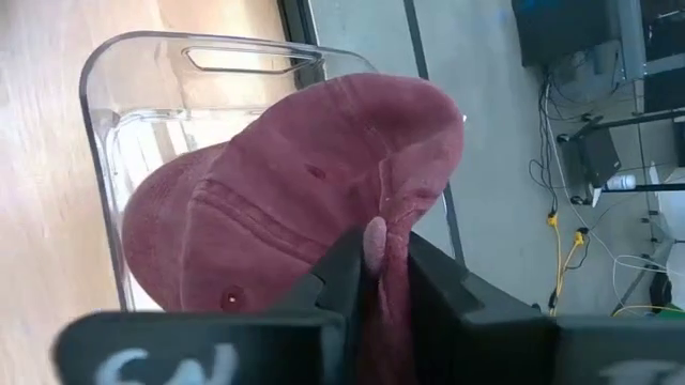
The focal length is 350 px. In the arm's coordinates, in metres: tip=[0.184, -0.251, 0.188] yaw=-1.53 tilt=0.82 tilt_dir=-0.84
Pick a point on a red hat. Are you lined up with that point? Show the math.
Red hat: at (289, 214)
Where the gripper would land, going straight down: (191, 244)
Gap right in the image ≈ -0.016 m, ignoring height (the point only appears right of the landing spot because of the viewpoint)
Gap up in the image ≈ 0.012 m
Image right, in the arm's axes = (cos(yaw), sin(yaw)) = (cos(-1.53), sin(-1.53)) = (0.041, -0.999)
Image up, in the arm's axes = (-sin(yaw), cos(yaw)) = (0.999, 0.041)
Move = gap right × image right + gap up × image up = -0.016 × (0.041, -0.999) + 0.012 × (0.999, 0.041) = (0.011, 0.016) m
Target = tip + move = (0.184, -0.251) + (0.011, 0.016) = (0.195, -0.235) m
Distance to move = √(0.011² + 0.016²) = 0.019 m
Lined up (within 0.02 m)? 0.019 < 0.02, so yes
